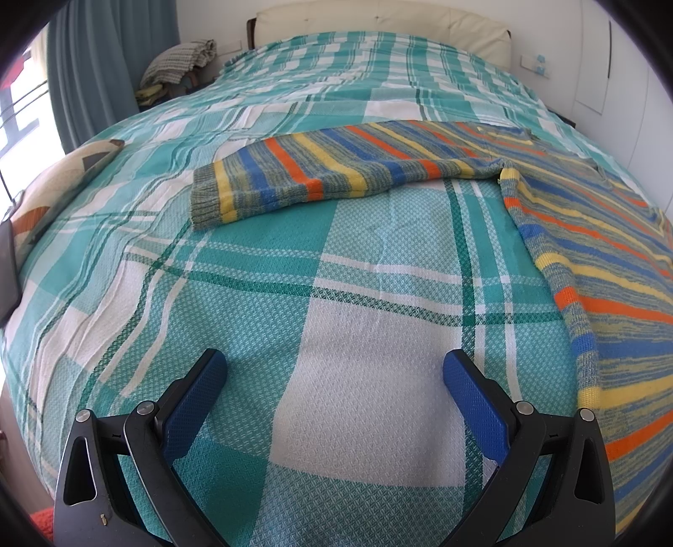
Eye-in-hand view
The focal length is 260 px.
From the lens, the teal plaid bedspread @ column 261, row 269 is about 12.3 cm away.
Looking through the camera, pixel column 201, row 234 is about 14.3 cm away.
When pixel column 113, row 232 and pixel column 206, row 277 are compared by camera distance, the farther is pixel column 113, row 232.
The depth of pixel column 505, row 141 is 23.7 cm.
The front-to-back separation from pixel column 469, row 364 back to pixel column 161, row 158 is 16.6 cm.
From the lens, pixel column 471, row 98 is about 35.5 cm away.
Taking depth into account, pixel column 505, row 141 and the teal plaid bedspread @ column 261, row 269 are 32.2 cm apart.
